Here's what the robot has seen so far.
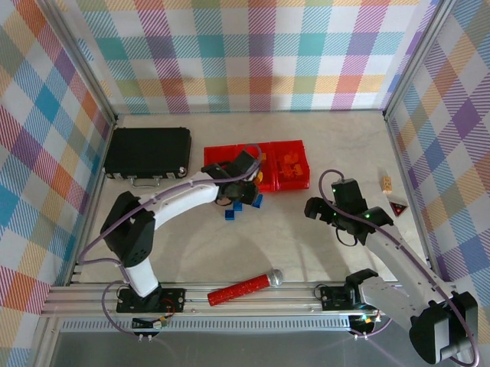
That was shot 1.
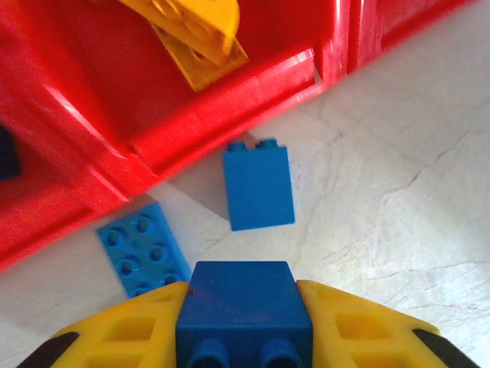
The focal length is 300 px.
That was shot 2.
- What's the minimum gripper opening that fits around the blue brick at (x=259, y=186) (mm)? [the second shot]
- The blue brick at (x=259, y=186): about 32 millimetres.
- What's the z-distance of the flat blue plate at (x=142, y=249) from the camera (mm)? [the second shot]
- Estimated at 152 millimetres.
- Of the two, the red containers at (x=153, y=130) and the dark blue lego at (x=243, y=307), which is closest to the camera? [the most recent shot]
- the dark blue lego
